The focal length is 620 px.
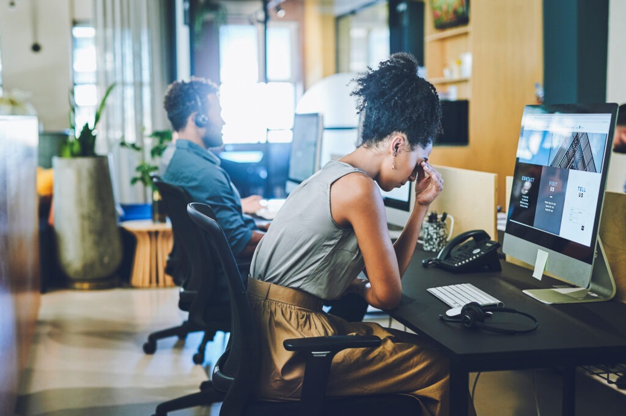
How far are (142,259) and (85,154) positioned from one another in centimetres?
88

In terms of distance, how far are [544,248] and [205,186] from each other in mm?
1397

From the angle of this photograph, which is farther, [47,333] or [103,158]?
[103,158]

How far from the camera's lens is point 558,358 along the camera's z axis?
125cm

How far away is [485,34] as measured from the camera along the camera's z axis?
5539 millimetres

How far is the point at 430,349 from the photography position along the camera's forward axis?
146cm

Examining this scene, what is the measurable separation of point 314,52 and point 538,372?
5.21m

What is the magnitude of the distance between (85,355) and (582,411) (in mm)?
2406

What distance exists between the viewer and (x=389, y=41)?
23.3 ft

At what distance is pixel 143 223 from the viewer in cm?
468

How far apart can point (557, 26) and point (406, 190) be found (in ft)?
4.83

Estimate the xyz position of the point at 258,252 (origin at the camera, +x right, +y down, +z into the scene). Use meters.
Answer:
(-0.14, 0.12, 1.60)

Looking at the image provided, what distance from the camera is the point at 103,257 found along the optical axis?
455cm

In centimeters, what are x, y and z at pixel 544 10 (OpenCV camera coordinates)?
(122, -104, 326)

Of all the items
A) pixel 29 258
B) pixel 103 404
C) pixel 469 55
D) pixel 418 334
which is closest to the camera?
pixel 418 334

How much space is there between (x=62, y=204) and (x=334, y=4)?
165 inches

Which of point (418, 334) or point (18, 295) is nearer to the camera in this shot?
point (418, 334)

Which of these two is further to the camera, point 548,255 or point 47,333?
point 47,333

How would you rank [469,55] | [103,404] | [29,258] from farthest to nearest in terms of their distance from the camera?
1. [469,55]
2. [29,258]
3. [103,404]

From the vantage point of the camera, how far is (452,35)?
6270 millimetres

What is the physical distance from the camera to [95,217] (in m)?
4.50

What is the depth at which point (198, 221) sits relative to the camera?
4.59ft

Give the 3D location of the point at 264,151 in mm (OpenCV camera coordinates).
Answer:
(-513, -594, 6551)
